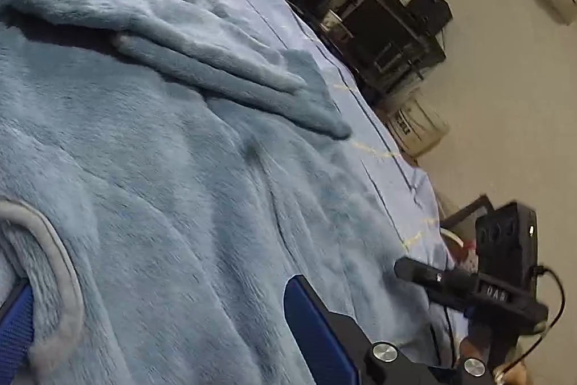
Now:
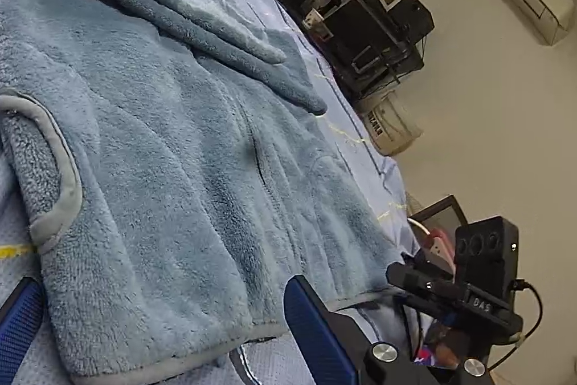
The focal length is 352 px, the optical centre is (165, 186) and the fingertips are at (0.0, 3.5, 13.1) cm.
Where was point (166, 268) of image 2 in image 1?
[172, 370]
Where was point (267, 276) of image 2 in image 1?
[284, 360]
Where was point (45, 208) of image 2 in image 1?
[43, 335]
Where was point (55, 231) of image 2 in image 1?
[53, 360]
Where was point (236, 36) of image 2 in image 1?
[249, 69]
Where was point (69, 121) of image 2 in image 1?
[67, 223]
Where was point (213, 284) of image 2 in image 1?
[223, 379]
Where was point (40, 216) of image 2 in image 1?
[38, 344]
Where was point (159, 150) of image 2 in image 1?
[165, 235]
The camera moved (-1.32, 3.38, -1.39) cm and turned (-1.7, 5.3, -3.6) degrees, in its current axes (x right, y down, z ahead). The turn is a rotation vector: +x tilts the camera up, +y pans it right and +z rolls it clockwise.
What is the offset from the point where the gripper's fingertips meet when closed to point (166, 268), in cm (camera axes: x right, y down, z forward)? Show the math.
Same point in image 1: (172, 370)
Lens distortion: too large to triangulate
Depth ≈ 13.5 cm
Right of the camera = (x - centre x) × depth / focal length = (166 - 165) × 13.5 / 352 = 0.0 cm
Down from the camera = (y - centre y) × depth / focal length = (268 - 186) × 13.5 / 352 = 3.1 cm
Offset = (right, down, depth) - fingertips = (0.0, 3.1, 13.5) - (0.0, 3.5, 13.1) = (0.0, -0.4, 0.4) cm
Would closing now pinch that exact spot? maybe
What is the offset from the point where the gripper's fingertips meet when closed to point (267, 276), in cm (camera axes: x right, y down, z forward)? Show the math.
Same point in image 1: (284, 360)
Lens distortion: too large to triangulate
Depth ≈ 16.6 cm
Right of the camera ≈ 5.1 cm
Down from the camera ≈ 4.5 cm
Offset = (right, down, depth) - fingertips = (5.1, 4.5, 16.6) - (0.0, 3.5, 13.1) = (5.1, 1.0, 3.5) cm
Would closing now pinch that exact spot? no
